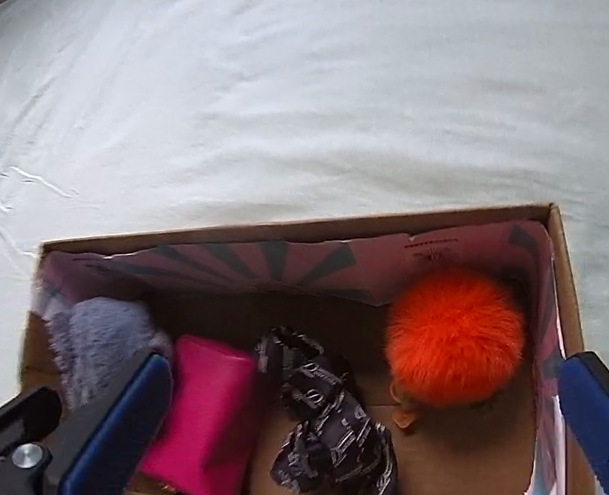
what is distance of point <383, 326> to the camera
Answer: I'd estimate 10.9 in.
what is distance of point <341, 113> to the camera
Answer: I'd estimate 13.6 in.
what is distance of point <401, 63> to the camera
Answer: I'd estimate 13.6 in.
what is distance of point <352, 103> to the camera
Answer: I'd estimate 13.6 in.
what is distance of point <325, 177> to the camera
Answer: I'd estimate 13.1 in.
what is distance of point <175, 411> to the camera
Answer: I'd estimate 10.4 in.
